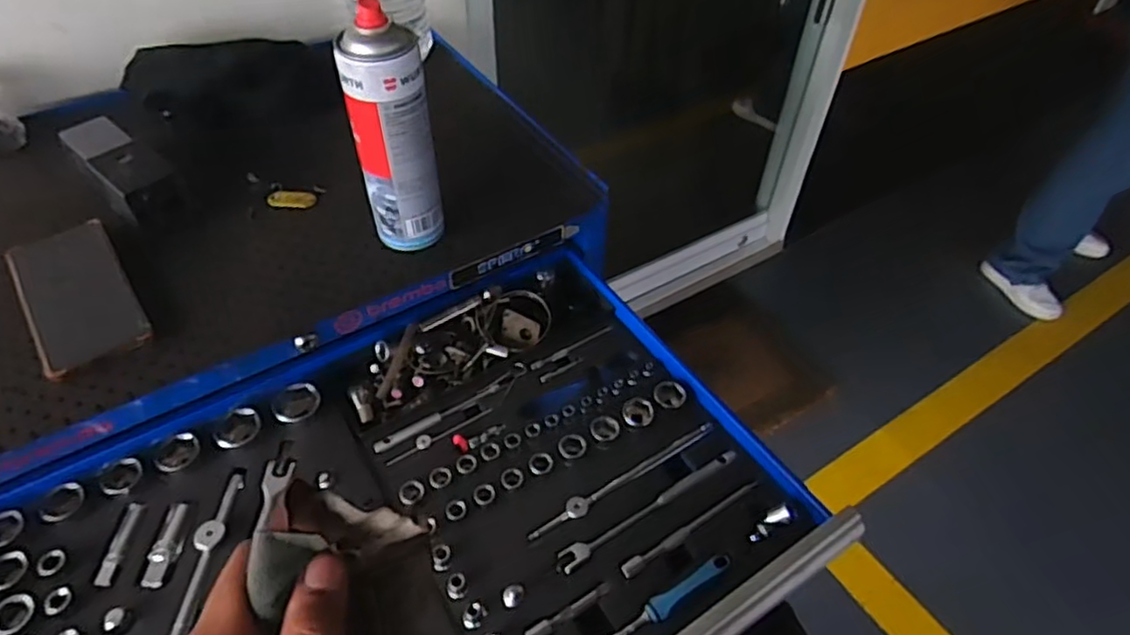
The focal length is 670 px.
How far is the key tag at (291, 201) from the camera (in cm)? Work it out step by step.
Edge pixels: (265, 198), (318, 201)
Actual size across the view ≈ 5.3 cm
Size in the image = √((318 − 265)² + (201 − 198)²) = 53 px
Distance = focal length × actual size ÷ size in the image = 670 × 5.3 ÷ 53 = 67.0 cm
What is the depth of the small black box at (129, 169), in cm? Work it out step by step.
Edge pixels: (85, 120), (164, 219)
Actual size across the view ≈ 12.3 cm
Size in the image = √((164 − 85)² + (219 − 120)²) = 127 px
Distance = focal length × actual size ÷ size in the image = 670 × 12.3 ÷ 127 = 64.9 cm
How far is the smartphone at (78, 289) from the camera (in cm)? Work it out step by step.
Edge pixels: (55, 234), (99, 359)
Actual size across the view ≈ 11.3 cm
Size in the image = √((99 − 55)² + (359 − 234)²) = 133 px
Distance = focal length × actual size ÷ size in the image = 670 × 11.3 ÷ 133 = 56.9 cm
